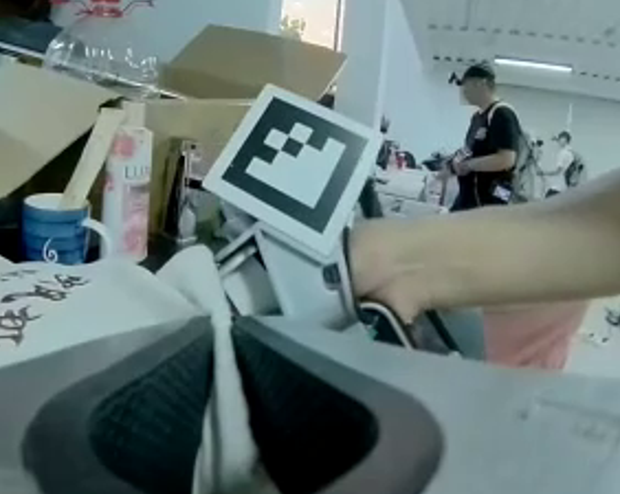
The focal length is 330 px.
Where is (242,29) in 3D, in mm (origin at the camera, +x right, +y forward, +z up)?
(-198, 954, 737)

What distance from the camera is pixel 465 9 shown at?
2951 millimetres

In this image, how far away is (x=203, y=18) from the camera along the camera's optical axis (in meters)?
1.012

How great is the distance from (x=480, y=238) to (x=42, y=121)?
1.593 ft

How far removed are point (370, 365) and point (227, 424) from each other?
0.179 ft

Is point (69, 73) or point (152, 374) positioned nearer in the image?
point (152, 374)

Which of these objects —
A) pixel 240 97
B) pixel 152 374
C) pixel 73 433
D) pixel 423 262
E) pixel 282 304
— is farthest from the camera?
pixel 240 97

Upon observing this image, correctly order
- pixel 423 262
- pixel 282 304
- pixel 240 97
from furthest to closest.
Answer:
pixel 240 97 → pixel 423 262 → pixel 282 304

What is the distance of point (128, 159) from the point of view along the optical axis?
1.121 feet

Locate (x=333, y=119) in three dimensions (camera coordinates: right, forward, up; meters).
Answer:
(0.013, 0.149, 0.058)

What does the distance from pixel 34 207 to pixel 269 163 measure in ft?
0.911

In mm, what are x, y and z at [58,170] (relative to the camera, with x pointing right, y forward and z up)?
(-324, 341, 85)

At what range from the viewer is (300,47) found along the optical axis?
0.916m

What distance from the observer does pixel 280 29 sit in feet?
3.264

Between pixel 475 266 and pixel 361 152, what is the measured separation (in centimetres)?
9.4

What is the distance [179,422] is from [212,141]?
0.532m

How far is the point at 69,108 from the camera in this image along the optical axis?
1.106 feet

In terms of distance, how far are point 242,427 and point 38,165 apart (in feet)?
1.178

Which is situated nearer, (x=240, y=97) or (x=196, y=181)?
(x=196, y=181)

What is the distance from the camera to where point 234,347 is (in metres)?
0.111

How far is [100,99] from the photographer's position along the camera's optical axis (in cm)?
35.2

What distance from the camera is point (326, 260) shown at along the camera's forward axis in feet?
0.467

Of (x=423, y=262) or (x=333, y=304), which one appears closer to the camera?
(x=333, y=304)
